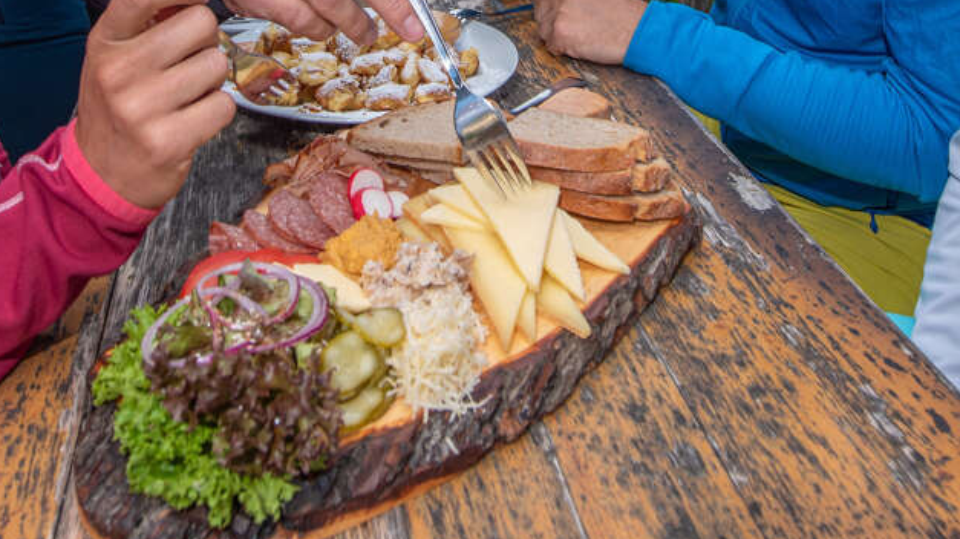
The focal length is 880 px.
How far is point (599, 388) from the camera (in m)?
0.48
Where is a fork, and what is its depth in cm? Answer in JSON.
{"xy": [472, 106], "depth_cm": 56.8}
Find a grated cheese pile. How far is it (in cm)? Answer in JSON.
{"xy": [432, 326], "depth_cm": 45.0}
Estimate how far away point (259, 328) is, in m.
0.42
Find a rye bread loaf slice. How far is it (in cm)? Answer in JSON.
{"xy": [524, 129], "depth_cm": 58.9}
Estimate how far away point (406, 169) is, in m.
0.62
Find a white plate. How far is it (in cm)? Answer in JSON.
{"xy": [472, 35], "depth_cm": 74.5}
